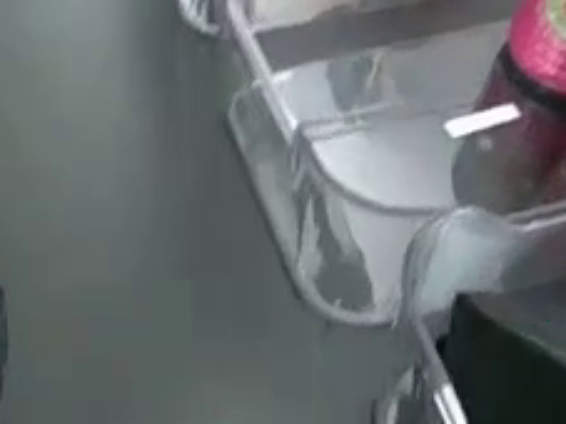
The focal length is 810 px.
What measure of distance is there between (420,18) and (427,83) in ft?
0.163

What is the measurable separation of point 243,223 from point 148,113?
8.2 cm

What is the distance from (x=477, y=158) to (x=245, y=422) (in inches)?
6.99

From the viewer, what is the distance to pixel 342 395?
0.342m

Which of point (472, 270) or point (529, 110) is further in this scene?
point (529, 110)

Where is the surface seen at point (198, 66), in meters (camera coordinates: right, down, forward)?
(-0.047, -0.079, 0.436)

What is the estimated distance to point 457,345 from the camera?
11.1 centimetres

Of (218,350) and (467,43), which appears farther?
(467,43)

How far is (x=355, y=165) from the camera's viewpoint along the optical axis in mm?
406

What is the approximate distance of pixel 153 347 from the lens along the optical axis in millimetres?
344

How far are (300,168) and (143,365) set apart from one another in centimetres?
11.4

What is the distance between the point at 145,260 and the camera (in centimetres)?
36.7

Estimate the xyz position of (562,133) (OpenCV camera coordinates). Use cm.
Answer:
(13.7, -4.0, 43.0)

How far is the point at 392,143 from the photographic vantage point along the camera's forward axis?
1.363ft

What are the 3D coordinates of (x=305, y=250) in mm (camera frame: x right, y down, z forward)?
(8, 17, 378)

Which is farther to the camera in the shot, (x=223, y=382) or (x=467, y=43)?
(x=467, y=43)

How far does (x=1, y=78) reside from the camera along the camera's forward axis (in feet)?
1.373

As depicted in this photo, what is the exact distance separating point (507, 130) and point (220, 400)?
20.3cm

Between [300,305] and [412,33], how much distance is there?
0.181 m

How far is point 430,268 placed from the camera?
11.26 inches

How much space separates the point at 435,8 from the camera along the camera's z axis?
0.472 metres
